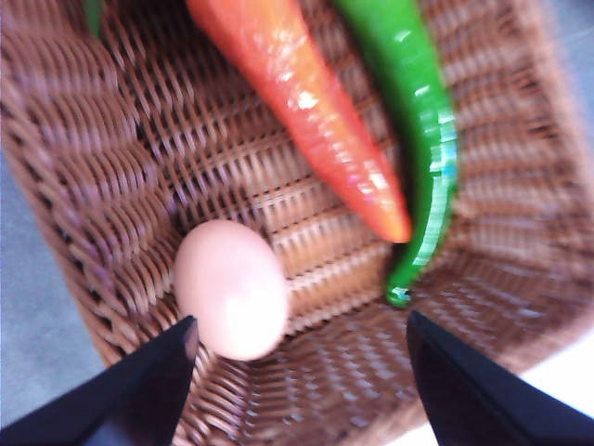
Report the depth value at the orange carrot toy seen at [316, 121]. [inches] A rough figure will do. 7 in.
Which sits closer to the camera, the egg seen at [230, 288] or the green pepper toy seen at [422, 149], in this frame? The egg, by the look of it.
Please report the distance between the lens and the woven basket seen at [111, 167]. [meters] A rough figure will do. The depth is 0.16 m.
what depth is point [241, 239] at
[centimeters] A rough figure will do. 17 cm from the camera.
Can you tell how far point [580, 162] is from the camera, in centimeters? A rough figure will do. Maybe 16 cm.
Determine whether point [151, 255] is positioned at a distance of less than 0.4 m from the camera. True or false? True
